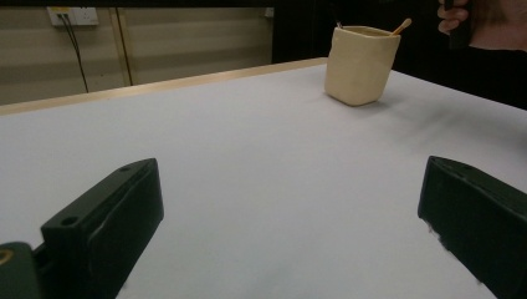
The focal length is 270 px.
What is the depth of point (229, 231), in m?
0.22
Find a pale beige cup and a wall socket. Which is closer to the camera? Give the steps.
Pale beige cup: at (364, 46), depth ~ 38.6 cm
Wall socket: at (81, 15), depth ~ 115.8 cm
Comparison: 38.6 < 115.8
Answer: pale beige cup
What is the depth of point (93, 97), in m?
0.45
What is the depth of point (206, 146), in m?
0.31
